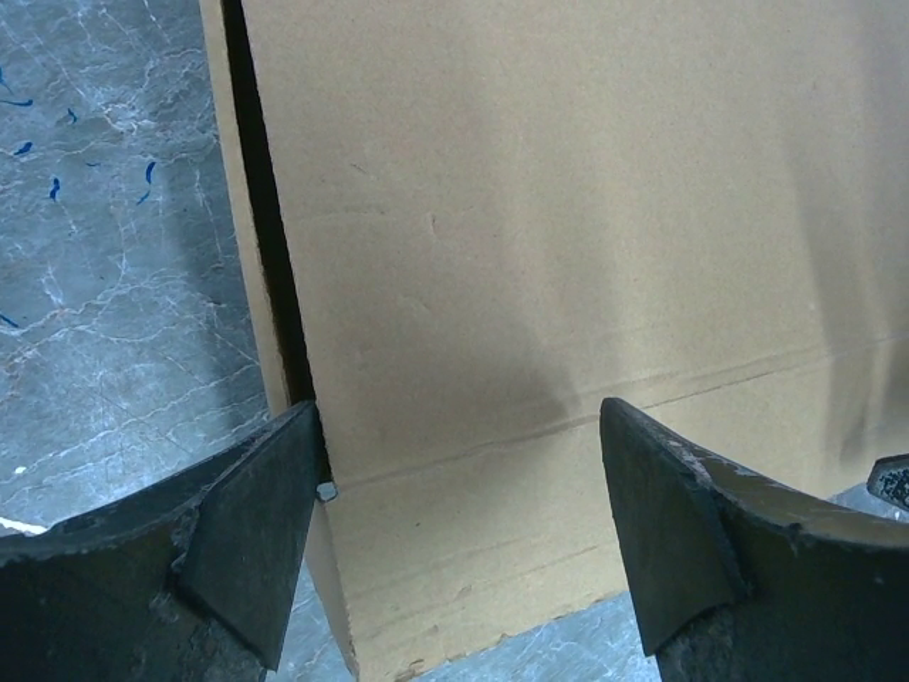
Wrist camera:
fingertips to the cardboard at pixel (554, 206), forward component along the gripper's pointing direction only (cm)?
5.4 cm
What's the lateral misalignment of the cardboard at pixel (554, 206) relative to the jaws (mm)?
right: 30 mm
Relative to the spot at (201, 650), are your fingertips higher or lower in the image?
higher
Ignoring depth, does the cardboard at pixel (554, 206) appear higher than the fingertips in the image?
yes
